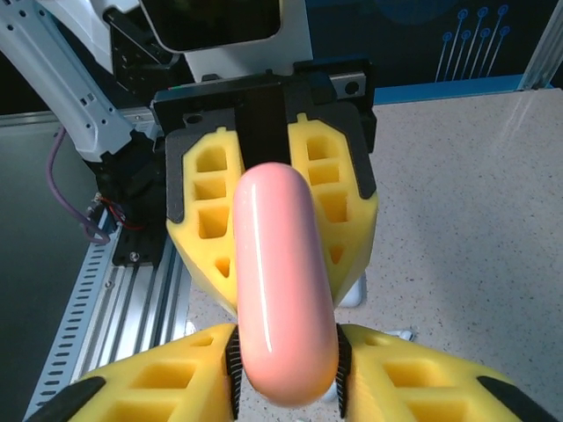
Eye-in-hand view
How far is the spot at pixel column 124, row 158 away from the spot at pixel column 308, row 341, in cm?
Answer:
about 43.3 cm
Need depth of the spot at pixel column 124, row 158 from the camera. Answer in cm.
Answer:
about 43.9 cm
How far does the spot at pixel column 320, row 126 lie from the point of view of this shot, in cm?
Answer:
about 13.0 cm
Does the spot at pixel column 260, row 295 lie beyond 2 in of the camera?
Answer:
yes
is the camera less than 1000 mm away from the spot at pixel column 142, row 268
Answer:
yes
